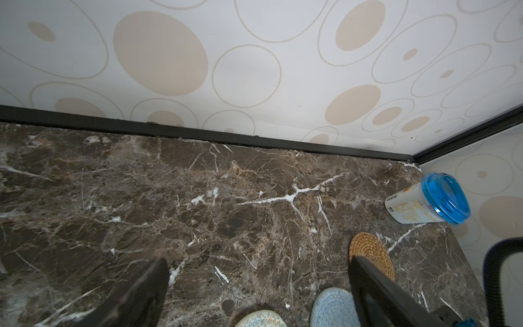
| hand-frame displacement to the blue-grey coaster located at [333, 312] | 4.4in right, 8.7in down, 3.4in forward |
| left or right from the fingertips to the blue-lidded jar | right |
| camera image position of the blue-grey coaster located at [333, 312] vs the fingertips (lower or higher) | lower |
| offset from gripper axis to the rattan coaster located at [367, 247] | 8.2in right, 8.1in down |
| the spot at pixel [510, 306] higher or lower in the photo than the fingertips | lower |
